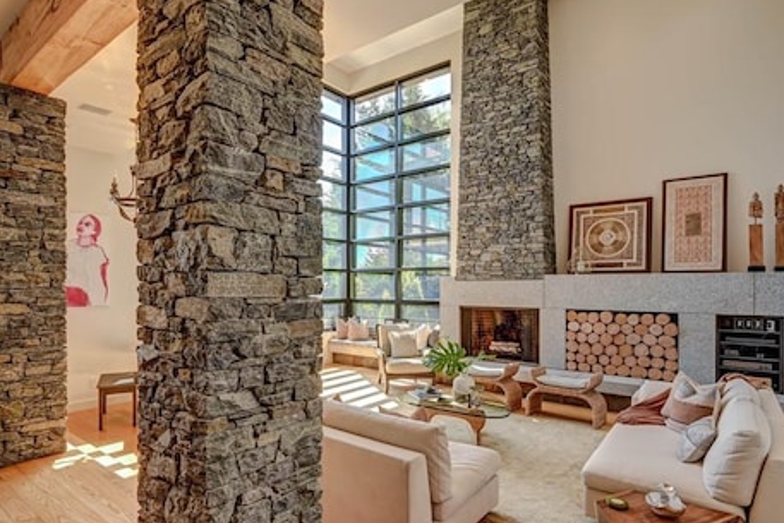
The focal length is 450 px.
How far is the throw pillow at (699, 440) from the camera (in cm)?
257.6
